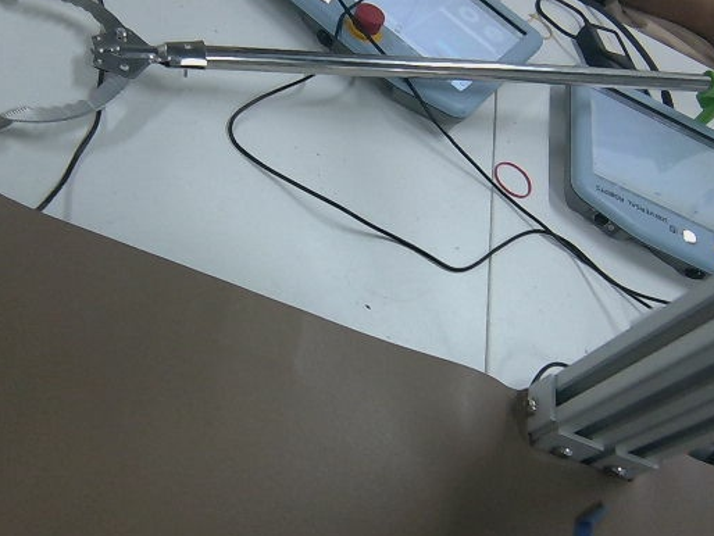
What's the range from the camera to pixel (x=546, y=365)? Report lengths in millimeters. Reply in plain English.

The z-distance from the camera to pixel (x=546, y=365) is 518 millimeters.

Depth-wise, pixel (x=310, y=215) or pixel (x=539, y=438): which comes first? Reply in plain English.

In this photo, of pixel (x=310, y=215) and pixel (x=539, y=438), the one closer to the camera is pixel (x=539, y=438).

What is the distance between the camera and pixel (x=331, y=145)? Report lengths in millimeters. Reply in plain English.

In camera coordinates, pixel (x=331, y=145) has a depth of 555 millimeters.

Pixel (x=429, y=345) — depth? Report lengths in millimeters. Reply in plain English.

The z-distance from the camera to pixel (x=429, y=345) is 484 millimeters.

